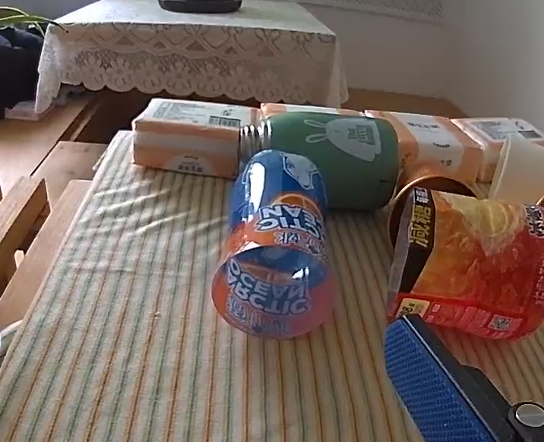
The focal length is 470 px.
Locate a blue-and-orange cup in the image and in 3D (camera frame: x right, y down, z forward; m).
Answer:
[276,249], at (0.002, 0.014, 0.230)

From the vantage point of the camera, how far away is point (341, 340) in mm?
268

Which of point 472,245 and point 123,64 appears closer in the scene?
point 472,245

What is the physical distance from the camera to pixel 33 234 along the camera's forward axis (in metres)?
0.386

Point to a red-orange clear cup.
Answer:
(476, 268)

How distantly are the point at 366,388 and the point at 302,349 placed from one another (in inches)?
1.70

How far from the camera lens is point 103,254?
300 mm

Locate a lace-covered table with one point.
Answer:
(191, 52)

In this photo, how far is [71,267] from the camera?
0.284 meters

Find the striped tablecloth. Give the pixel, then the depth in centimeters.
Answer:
(160, 401), 21.4 centimeters

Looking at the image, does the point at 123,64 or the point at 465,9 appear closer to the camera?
the point at 123,64

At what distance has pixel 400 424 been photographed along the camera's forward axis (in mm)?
219

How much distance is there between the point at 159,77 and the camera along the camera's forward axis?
41.61 inches

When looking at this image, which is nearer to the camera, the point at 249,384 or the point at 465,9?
the point at 249,384

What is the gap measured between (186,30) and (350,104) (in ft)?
2.597

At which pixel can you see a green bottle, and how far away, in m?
(331, 154), 0.344 m

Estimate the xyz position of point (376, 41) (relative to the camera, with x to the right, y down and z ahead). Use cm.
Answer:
(43.5, -69.7, 173.4)

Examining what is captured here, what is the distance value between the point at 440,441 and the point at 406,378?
0.074ft

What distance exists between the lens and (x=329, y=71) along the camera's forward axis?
3.525ft

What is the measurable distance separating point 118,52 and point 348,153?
863 millimetres

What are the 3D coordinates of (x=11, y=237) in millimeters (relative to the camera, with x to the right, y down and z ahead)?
(-215, 18, 347)

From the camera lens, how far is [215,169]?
1.328 ft
